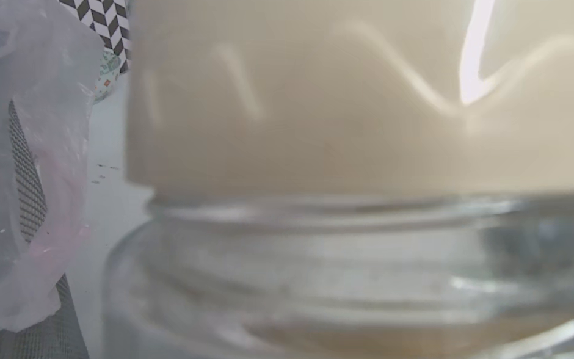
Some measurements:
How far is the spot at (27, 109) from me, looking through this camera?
21.8 cm
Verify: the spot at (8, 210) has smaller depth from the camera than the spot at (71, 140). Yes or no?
yes
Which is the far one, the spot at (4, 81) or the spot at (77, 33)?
the spot at (77, 33)
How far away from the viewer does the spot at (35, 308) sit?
21.3 cm
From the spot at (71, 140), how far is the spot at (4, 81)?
5.5 cm
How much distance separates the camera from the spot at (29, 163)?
21.5 cm
